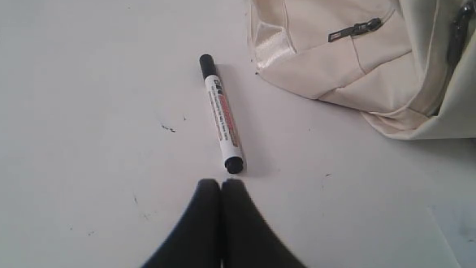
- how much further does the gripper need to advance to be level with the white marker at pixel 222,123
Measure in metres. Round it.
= 0.20
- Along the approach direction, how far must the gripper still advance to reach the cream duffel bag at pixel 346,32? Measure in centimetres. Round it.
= 24
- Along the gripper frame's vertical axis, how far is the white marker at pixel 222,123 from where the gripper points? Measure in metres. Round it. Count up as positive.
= -0.06
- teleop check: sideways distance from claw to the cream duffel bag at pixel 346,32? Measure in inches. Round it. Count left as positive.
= -4
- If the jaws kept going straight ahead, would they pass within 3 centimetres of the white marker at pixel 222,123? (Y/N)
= N
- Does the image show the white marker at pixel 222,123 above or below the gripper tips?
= above
